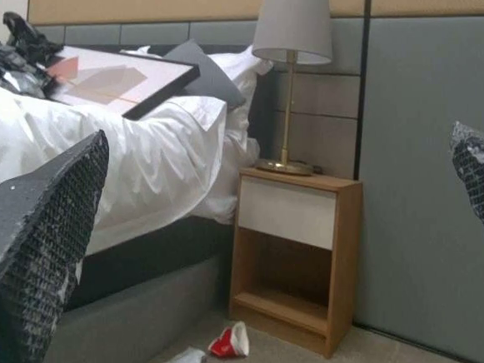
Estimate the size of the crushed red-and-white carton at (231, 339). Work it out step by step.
Real size ≈ 11.6 cm
Edges: (212, 341), (247, 338)
Size in pixels = √((247 − 212)² + (341 − 338)²) = 35 px
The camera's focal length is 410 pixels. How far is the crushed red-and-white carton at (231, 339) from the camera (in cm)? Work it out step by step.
Distance from the camera = focal length × real size / size in pixels = 410 × 11.6 / 35 = 135.9 cm
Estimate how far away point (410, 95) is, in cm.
152.6
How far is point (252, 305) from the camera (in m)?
1.516
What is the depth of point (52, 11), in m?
2.412
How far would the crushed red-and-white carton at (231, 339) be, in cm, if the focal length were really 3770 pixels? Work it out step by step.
Distance from the camera = focal length × real size / size in pixels = 3770 × 11.6 / 35 = 1249.5 cm
